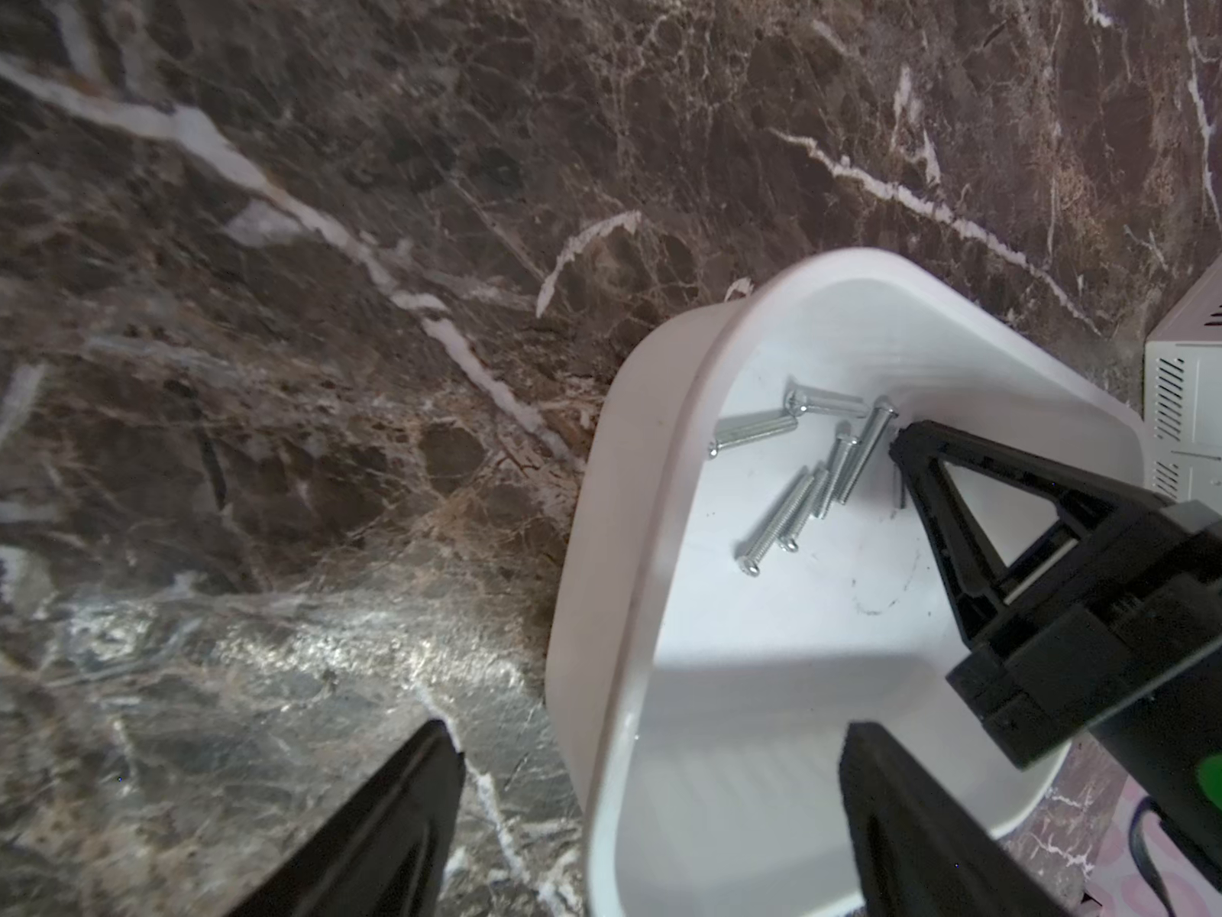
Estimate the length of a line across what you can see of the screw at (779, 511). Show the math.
Actual span ≈ 4.4 cm
Endpoints: (744, 571), (806, 469)
Span in the image = √((806 - 744)² + (571 - 469)²) = 119 px
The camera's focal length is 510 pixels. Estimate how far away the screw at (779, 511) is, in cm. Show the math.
Distance from the camera = focal length · actual span / span in the image = 510 · 4.4 / 119 = 18.9 cm
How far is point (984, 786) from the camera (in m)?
0.208
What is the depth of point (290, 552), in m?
0.120
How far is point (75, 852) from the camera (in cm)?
11.0
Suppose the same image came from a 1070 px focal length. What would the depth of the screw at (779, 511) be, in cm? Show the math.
Distance from the camera = focal length · actual span / span in the image = 1070 · 4.4 / 119 = 39.6 cm
